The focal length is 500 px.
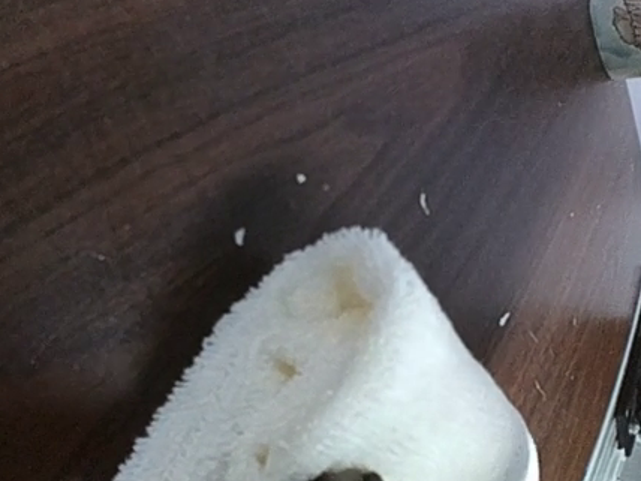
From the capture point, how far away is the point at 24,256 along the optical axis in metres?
0.072

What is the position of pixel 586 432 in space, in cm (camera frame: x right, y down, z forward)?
(16.9, 12.3, 27.6)

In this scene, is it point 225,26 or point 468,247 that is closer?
point 225,26

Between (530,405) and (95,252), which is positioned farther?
(530,405)

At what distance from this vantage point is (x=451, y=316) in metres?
0.157

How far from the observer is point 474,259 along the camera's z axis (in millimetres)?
169

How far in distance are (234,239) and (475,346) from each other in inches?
4.16

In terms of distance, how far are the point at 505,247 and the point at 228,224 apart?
126 millimetres

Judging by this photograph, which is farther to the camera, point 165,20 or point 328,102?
point 328,102

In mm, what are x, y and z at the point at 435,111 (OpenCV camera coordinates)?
(36, -41, 155)

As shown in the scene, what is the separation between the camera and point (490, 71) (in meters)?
0.187

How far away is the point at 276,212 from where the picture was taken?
10.9 centimetres

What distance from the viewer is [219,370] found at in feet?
0.290

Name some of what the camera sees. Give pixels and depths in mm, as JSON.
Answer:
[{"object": "soft roll", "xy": [351, 369], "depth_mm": 80}]

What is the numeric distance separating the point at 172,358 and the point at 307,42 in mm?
79

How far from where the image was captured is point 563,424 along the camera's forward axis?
24.1cm

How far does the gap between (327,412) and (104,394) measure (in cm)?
3.9

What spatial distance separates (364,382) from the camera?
0.079 metres
